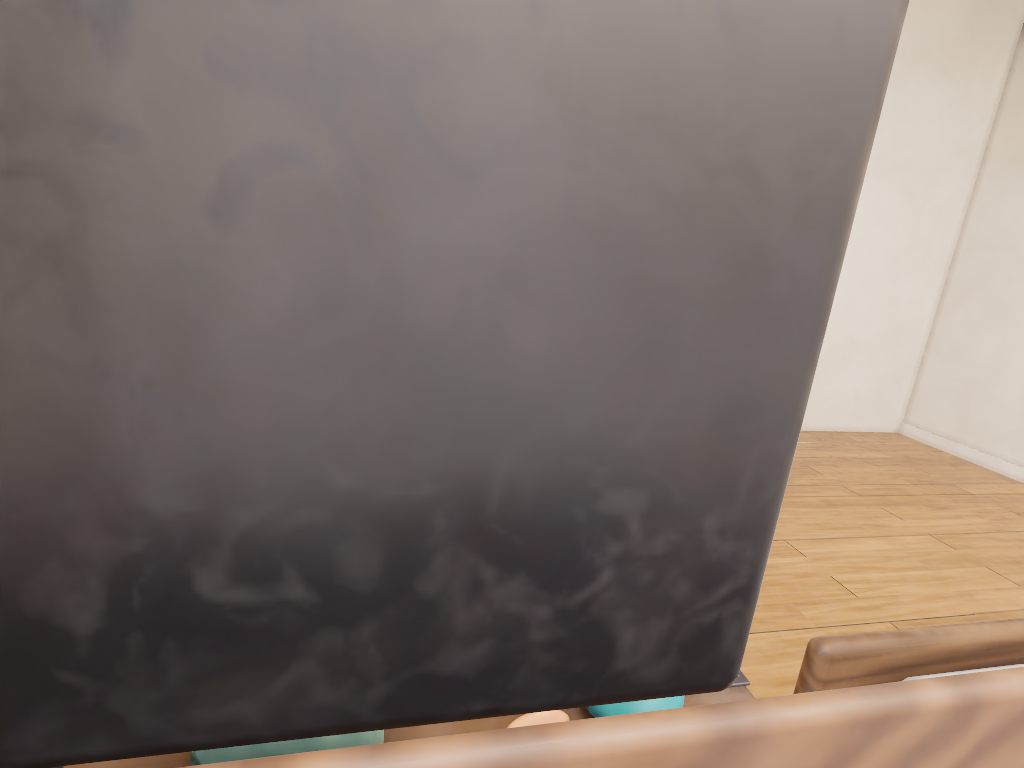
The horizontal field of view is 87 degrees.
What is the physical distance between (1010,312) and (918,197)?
3.089 feet

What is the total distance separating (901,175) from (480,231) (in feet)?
14.786

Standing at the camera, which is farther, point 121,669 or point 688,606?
point 688,606

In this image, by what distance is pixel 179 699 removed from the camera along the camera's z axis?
184 millimetres

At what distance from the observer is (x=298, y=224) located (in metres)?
0.153

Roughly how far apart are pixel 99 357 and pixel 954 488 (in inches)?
161.34

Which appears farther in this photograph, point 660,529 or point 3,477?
point 660,529

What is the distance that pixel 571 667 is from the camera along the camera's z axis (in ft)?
0.720

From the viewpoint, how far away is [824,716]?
0.485 feet

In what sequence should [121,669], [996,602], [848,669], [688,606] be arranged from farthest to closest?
1. [996,602]
2. [848,669]
3. [688,606]
4. [121,669]

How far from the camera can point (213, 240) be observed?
0.149m

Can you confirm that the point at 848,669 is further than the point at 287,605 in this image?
Yes

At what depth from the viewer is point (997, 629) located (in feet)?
3.601

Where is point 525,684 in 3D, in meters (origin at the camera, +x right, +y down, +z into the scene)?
(0.005, 0.120, 0.216)

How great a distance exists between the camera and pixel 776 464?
0.704ft

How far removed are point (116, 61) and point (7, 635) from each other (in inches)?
6.65

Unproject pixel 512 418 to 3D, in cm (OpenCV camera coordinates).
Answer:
(0.0, 1.2, 18.4)

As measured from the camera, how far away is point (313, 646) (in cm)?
19.0

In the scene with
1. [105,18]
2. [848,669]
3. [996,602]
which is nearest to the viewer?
[105,18]

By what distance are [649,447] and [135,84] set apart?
0.186m

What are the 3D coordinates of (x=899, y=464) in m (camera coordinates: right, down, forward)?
(2.485, 0.516, 3.486)

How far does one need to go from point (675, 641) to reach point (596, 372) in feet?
0.414

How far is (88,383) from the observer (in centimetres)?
15.2
